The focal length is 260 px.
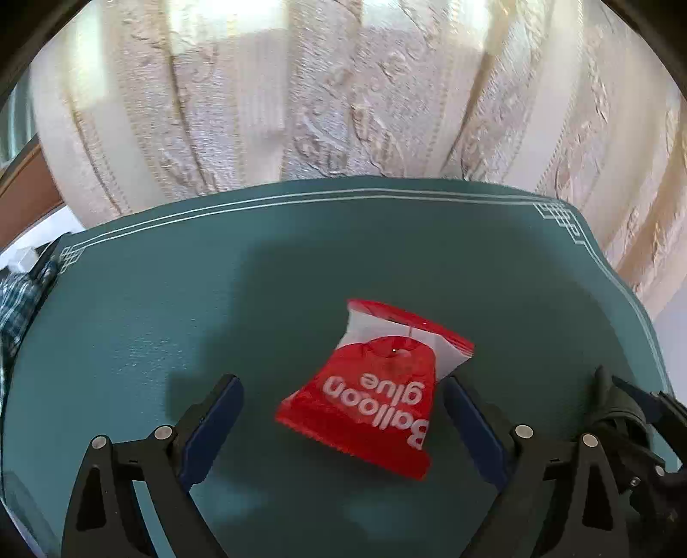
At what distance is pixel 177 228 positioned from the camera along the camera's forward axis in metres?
0.219

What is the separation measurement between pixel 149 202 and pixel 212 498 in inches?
12.38

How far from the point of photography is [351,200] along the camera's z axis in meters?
0.242

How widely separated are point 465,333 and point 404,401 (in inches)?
2.94

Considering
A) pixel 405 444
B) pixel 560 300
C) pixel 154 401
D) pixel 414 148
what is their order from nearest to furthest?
pixel 405 444, pixel 154 401, pixel 560 300, pixel 414 148

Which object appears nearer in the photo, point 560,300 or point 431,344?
point 431,344

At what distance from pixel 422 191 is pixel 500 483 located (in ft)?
0.893

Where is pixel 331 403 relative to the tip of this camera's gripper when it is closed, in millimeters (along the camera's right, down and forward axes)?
(-5, 4, -34)

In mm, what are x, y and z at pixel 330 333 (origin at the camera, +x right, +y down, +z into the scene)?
(-8, 18, 149)

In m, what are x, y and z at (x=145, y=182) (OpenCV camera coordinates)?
(-0.227, -0.136, 0.215)

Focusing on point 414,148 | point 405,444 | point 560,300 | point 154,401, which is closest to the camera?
point 405,444

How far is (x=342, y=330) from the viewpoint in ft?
0.493

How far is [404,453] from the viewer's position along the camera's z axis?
0.087m

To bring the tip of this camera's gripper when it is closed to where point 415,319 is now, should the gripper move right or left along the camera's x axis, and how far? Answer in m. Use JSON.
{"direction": "right", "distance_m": 0.034}

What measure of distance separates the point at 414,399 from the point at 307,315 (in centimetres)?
8.5

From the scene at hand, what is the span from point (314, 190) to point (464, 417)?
0.241 m

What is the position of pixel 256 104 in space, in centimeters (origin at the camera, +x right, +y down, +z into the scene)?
(-8.1, -18.2, 18.3)

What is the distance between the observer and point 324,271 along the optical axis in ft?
0.595

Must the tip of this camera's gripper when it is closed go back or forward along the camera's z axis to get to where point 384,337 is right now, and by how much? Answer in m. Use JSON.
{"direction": "back", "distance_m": 0.018}

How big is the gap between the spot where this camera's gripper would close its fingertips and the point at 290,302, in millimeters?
58

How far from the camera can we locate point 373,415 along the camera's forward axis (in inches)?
3.67

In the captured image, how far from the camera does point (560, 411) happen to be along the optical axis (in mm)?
109

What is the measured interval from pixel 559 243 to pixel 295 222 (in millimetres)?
284

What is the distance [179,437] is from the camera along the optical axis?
63 millimetres

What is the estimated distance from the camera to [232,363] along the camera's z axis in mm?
134

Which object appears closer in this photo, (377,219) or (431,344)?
(431,344)

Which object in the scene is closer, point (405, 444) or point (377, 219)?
point (405, 444)
